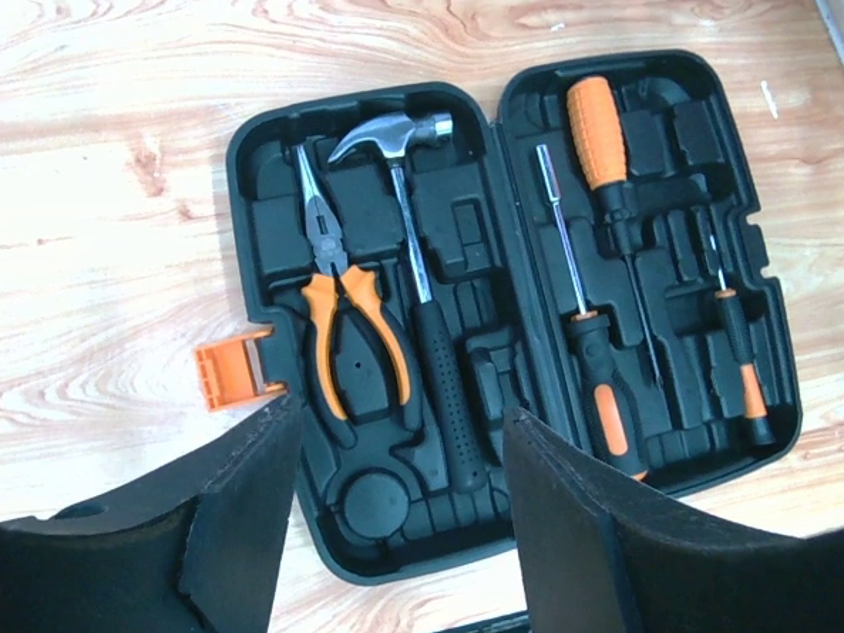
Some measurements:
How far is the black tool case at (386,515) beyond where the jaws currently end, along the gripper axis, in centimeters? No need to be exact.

4 centimeters

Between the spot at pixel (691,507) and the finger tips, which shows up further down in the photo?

the spot at pixel (691,507)

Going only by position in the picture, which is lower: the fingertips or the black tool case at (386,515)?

the black tool case at (386,515)

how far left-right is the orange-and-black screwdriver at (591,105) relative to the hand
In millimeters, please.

right: 104 millimeters

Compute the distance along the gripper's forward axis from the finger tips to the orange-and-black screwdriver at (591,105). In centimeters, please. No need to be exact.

23 centimeters

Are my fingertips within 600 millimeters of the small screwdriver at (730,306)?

yes

